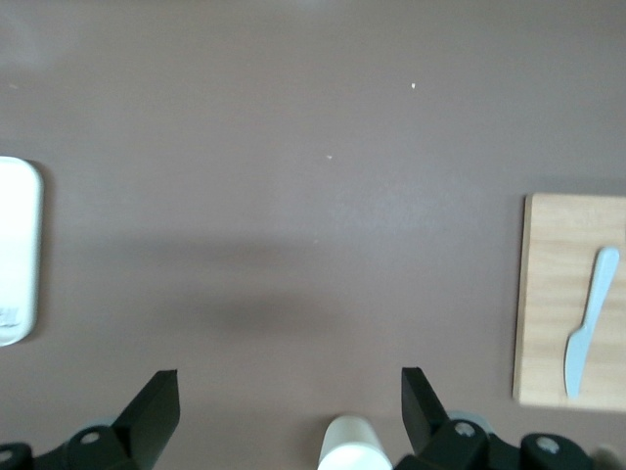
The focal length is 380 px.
[request] How far is the cup at [349, 446] from me, looking through this camera (millimeters)? A rough figure will do.
[reply] 367
[request] to point at the cup at [349, 446] how must the gripper move in left right and up down
I need it in millimeters. A rough figure will do.
[reply] 46 right, 168 down
